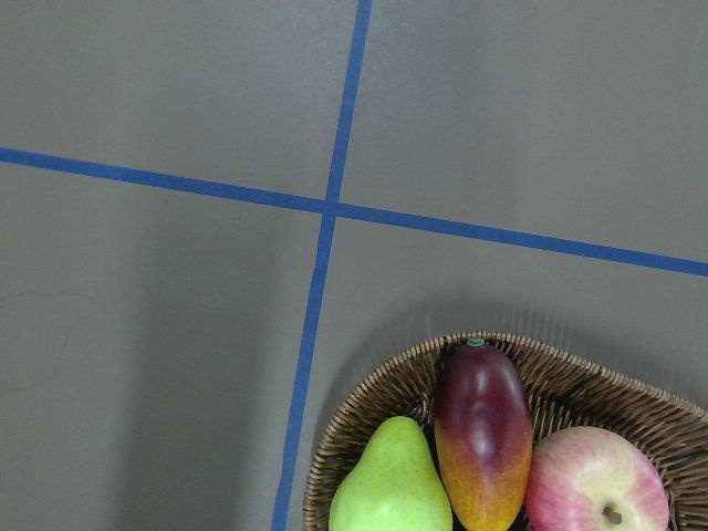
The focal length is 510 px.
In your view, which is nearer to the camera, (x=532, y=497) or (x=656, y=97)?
(x=532, y=497)

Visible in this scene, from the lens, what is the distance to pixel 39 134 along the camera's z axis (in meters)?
0.37

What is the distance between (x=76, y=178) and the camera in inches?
14.46

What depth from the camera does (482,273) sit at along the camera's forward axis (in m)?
0.38

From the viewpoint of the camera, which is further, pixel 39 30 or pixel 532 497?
pixel 39 30

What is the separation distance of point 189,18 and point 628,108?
1.098 feet

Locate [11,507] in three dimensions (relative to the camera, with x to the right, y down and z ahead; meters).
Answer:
(-0.240, 0.171, 0.355)

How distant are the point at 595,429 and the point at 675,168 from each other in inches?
8.23

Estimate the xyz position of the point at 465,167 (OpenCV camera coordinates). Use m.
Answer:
(0.082, -0.071, 0.378)

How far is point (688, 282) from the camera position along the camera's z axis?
1.248 ft

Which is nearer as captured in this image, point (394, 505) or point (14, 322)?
point (394, 505)

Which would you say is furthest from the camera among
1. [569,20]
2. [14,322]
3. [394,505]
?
[569,20]

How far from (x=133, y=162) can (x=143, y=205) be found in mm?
32

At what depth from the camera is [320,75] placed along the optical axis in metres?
0.38

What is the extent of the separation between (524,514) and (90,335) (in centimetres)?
32.9

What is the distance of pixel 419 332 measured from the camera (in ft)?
1.22

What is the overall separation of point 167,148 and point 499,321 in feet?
0.89

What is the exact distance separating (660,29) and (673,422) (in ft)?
0.95

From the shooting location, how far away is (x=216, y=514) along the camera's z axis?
0.36 meters

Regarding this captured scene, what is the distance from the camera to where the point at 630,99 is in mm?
385

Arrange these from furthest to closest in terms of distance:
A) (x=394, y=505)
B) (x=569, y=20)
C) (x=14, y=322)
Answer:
1. (x=569, y=20)
2. (x=14, y=322)
3. (x=394, y=505)

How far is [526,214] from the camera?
1.241ft

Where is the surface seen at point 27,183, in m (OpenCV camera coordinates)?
(-0.235, -0.058, 0.366)
